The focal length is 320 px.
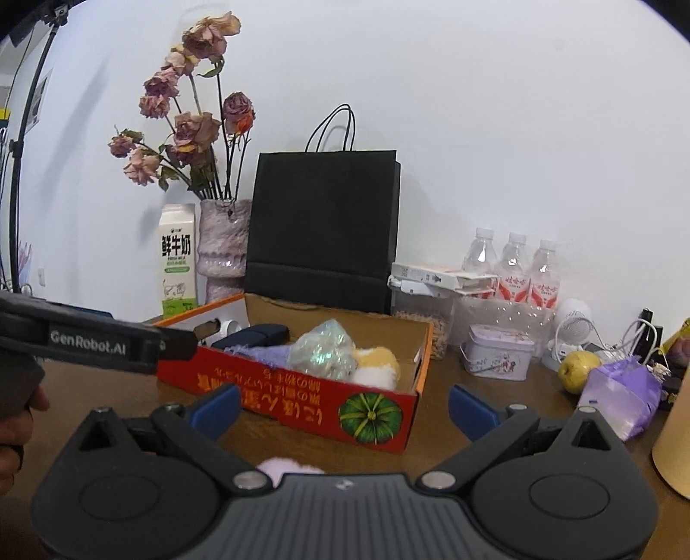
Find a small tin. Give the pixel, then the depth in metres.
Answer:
(496, 358), 0.437 metres

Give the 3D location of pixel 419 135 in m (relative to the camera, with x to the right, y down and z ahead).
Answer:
(0.136, -0.322, 0.515)

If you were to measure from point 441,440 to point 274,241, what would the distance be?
15.69 inches

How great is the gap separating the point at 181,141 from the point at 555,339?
0.69 m

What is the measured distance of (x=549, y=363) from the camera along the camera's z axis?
1.603ft

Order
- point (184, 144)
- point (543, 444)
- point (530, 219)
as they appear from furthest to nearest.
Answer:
point (530, 219) > point (184, 144) > point (543, 444)

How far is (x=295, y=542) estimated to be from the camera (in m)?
0.04

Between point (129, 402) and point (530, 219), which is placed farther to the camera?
point (530, 219)

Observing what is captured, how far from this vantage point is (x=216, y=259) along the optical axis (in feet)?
1.78

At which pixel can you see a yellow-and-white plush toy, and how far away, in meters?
(375, 366), 0.346 meters

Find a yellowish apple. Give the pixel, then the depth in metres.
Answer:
(576, 371), 0.368 metres

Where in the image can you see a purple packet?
[621, 396]

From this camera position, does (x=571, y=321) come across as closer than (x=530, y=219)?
Yes

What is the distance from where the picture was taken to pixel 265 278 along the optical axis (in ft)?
1.77

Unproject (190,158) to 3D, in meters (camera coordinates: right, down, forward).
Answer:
(-0.258, -0.254, 0.446)

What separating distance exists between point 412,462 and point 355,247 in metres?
0.32

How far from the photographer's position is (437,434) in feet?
1.02

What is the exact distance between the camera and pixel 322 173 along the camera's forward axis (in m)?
0.47

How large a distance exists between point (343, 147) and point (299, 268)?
0.844ft

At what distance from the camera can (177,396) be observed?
1.076ft

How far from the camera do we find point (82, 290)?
89.2cm
